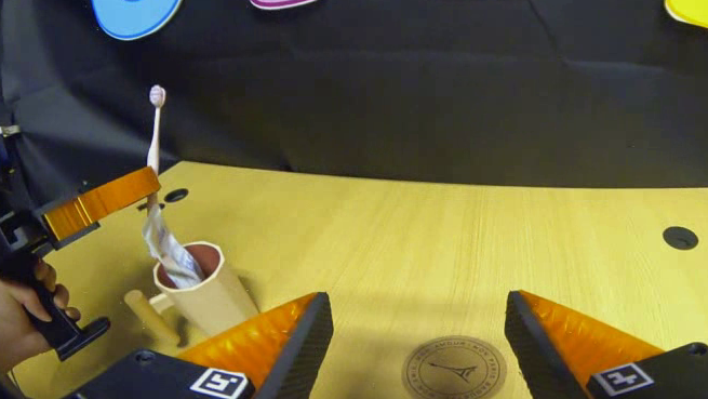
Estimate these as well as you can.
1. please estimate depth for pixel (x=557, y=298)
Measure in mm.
297mm
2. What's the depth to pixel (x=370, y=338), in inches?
12.1in
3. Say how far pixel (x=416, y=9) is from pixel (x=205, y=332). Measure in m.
0.449m
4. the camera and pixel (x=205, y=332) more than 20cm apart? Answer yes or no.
yes
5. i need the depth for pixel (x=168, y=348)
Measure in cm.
30.7cm
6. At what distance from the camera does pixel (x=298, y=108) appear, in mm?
507mm
